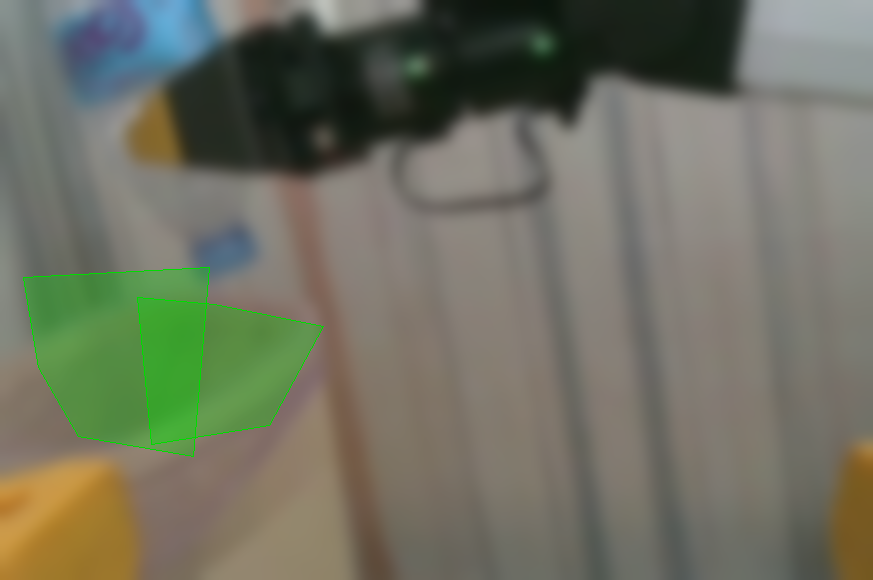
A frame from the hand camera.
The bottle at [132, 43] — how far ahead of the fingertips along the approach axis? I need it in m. 0.346
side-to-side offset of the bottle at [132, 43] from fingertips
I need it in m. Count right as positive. -0.163
